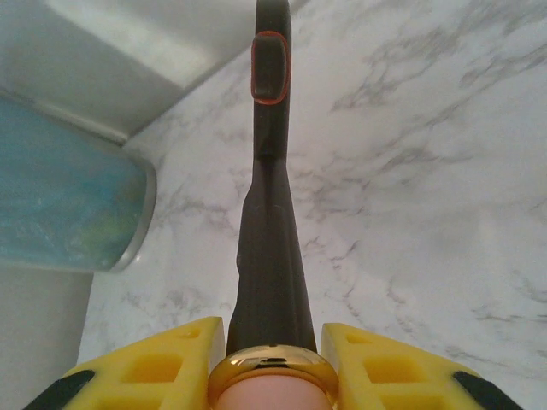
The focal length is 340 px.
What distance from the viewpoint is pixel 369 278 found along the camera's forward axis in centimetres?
25.5

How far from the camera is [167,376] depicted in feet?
0.235

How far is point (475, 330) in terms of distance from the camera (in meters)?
0.199

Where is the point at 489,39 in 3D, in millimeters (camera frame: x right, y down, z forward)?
(156, -121, 240)

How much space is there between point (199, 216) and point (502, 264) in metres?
0.337

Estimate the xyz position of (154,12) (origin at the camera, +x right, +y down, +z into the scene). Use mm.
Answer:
(-159, -262, 446)

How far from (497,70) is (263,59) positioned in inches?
7.30

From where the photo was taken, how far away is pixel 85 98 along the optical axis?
63.3 cm

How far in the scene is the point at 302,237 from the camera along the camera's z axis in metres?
0.310

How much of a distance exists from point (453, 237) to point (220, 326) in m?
0.191

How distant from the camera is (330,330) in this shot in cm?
8.3

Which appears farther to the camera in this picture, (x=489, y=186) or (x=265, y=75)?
(x=489, y=186)

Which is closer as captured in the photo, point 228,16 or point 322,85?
point 322,85

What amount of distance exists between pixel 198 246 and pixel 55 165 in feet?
0.722

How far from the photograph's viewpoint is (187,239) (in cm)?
44.5

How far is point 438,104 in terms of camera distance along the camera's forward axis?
0.253 meters

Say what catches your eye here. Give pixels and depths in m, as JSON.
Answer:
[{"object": "brush", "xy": [272, 222], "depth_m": 0.112}, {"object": "bin", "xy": [65, 201], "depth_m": 0.443}]

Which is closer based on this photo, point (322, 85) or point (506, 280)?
point (506, 280)
